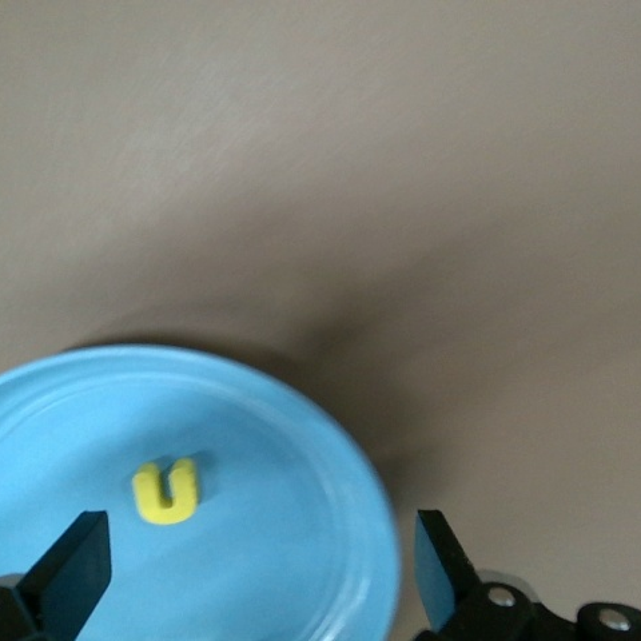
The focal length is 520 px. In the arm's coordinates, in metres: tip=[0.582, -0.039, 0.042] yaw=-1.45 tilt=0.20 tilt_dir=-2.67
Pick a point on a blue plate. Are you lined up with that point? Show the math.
Blue plate: pixel (306, 442)
Spot straight below the gripper: (262, 458)
Gap right in the image ≈ 0.017 m
Gap up in the image ≈ 0.008 m
Image right, in the arm's axes = (cos(yaw), sin(yaw)) = (cos(-1.45), sin(-1.45)) = (0.121, -0.993)
Image up, in the arm's axes = (-sin(yaw), cos(yaw)) = (0.993, 0.121)
Move = gap right × image right + gap up × image up = 0.017 × (0.121, -0.993) + 0.008 × (0.993, 0.121) = (0.010, -0.016) m
Target = tip + move = (0.582, -0.039) + (0.010, -0.016) = (0.592, -0.055) m
Distance to move = √(0.010² + (-0.016)²) = 0.019 m
Lined up (within 0.02 m)? 0.019 < 0.02, so yes
